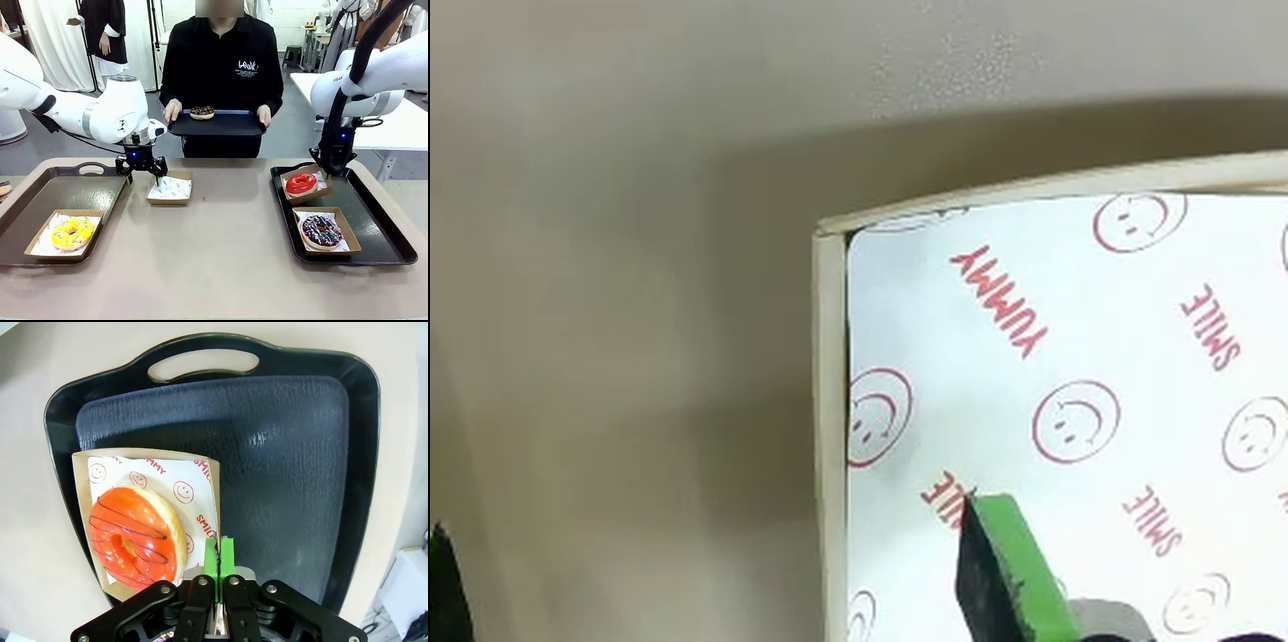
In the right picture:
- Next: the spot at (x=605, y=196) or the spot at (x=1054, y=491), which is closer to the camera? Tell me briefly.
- Closer: the spot at (x=605, y=196)
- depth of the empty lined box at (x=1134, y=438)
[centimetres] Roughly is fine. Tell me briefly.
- 18 centimeters.
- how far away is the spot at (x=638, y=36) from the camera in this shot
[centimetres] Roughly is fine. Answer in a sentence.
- Its depth is about 14 centimeters.
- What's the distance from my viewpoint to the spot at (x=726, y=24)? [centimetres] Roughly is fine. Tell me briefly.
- 14 centimeters or so.
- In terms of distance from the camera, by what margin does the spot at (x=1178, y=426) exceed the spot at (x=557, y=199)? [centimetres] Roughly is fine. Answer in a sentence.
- The spot at (x=1178, y=426) is farther by 3 centimeters.
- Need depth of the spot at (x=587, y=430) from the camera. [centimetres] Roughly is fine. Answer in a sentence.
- It's roughly 16 centimeters from the lens.
